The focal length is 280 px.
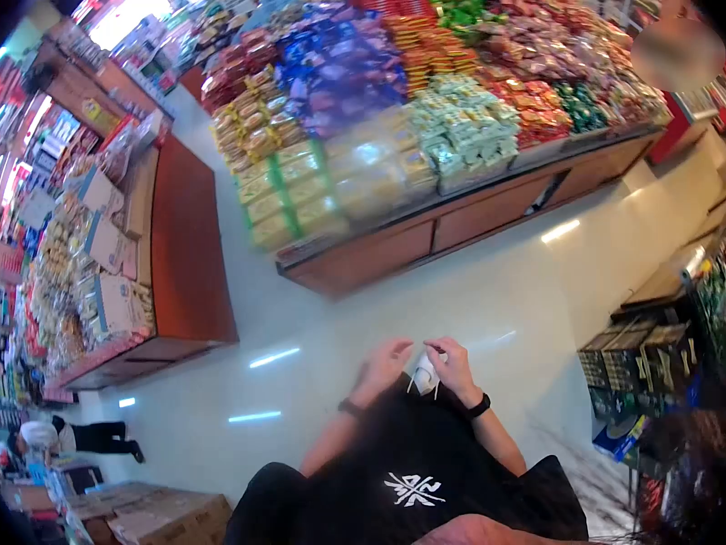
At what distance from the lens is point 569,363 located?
120.7 centimetres

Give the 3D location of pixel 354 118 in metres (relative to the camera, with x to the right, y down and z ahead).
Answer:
(-0.024, -0.444, 0.719)

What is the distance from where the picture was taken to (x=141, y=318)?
96.0 centimetres

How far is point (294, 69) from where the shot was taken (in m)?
0.626

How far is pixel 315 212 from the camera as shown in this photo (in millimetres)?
774

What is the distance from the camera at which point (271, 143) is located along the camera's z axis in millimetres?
745

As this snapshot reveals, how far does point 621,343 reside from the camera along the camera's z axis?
84.3cm

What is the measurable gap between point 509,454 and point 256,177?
918 millimetres

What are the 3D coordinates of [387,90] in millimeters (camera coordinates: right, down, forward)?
(74, -555, 718)

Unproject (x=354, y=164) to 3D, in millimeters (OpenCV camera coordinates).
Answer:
(-25, -298, 732)

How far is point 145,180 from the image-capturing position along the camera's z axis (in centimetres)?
117.9

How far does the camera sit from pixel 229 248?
1955mm

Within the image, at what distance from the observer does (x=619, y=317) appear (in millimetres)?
1121
